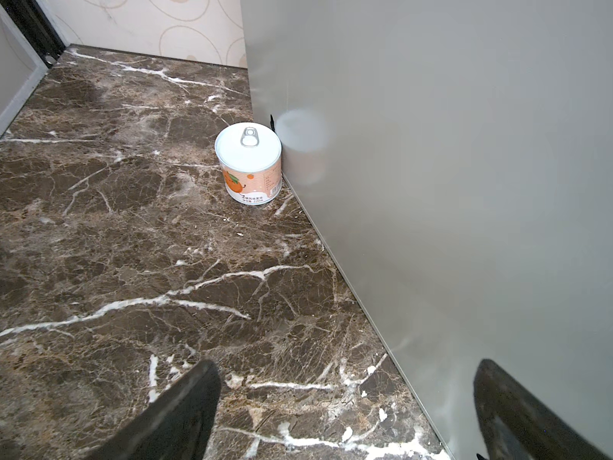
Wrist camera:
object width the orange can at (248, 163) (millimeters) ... 71
